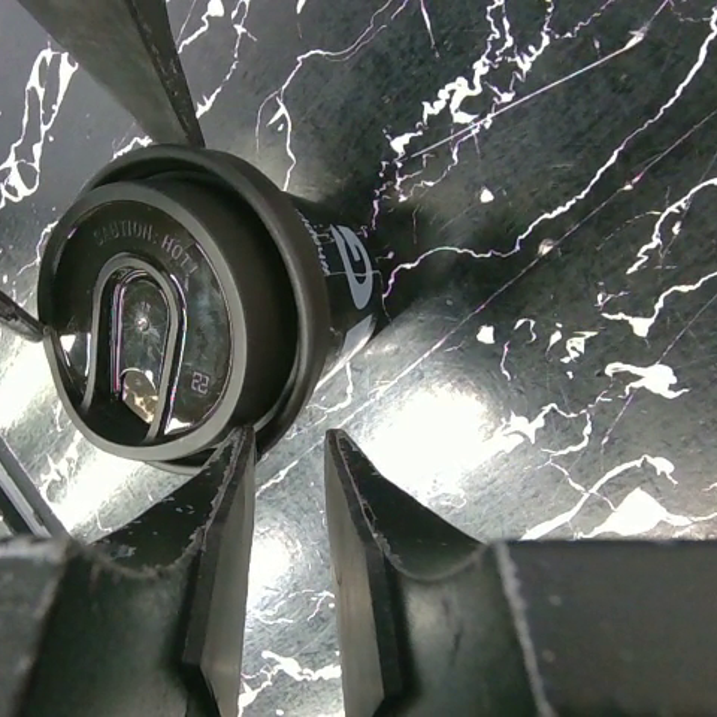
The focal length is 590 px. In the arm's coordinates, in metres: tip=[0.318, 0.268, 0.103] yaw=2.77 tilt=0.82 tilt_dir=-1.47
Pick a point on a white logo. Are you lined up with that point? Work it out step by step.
White logo: pixel (347, 242)
Where the gripper would land, going straight down: (288, 441)
Gap right in the picture ≈ -0.005 m (as if seen from straight overhead; perspective puts the point's pixel right of the landing spot)
Gap up in the picture ≈ 0.051 m
Picture right, in the arm's axes = (cos(yaw), sin(yaw)) = (cos(2.77), sin(2.77)) = (-0.932, 0.363)
Picture up, in the arm's axes = (-sin(yaw), cos(yaw)) = (-0.363, -0.932)
Move = gap right * picture right + gap up * picture up = -0.005 * (-0.932, 0.363) + 0.051 * (-0.363, -0.932) = (-0.014, -0.049) m
New position = tip + move = (0.318, 0.268) + (-0.014, -0.049) = (0.304, 0.219) m
Length of the move = sqrt((-0.014)^2 + (-0.049)^2) = 0.051 m
Lined up (within 0.02 m)? 0.051 >= 0.02, so no
